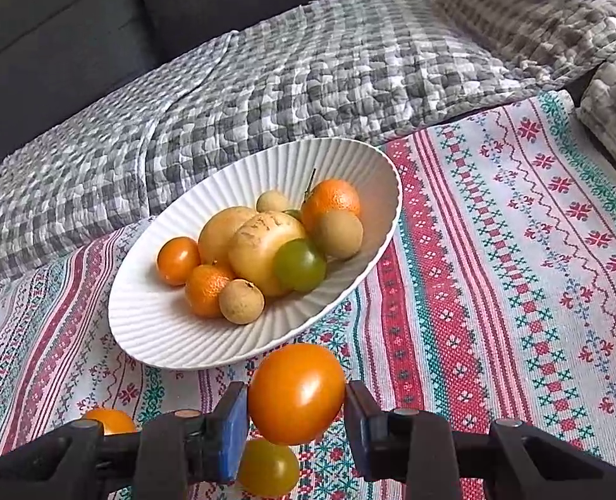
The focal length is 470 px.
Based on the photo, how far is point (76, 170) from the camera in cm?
51.3

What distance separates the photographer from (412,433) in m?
0.09

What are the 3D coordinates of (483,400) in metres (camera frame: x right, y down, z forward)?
(0.081, 0.068, 0.198)

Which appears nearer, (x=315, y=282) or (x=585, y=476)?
(x=585, y=476)

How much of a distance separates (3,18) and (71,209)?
899 mm

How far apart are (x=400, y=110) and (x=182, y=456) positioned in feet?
1.15

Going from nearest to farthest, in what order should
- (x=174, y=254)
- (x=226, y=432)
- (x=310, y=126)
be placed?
(x=226, y=432)
(x=174, y=254)
(x=310, y=126)

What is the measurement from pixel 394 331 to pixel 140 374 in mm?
180

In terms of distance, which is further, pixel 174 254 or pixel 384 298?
pixel 174 254

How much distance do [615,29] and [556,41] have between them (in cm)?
5.5

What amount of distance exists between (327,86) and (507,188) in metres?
0.20

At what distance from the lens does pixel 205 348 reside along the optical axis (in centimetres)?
25.7

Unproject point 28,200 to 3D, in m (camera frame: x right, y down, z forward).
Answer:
(-0.364, -0.071, 0.539)

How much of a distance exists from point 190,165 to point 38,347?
0.23m

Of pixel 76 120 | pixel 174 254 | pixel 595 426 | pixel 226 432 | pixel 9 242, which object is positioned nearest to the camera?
pixel 226 432

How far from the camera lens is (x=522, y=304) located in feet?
0.71

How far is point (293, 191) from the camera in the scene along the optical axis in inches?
14.17

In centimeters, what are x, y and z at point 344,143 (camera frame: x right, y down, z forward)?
(2.7, -7.9, 34.3)

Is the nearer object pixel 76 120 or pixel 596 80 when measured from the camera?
pixel 596 80

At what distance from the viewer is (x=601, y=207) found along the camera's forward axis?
247 millimetres

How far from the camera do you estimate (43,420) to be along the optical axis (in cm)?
29.6

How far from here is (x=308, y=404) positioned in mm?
131

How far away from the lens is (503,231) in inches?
10.53
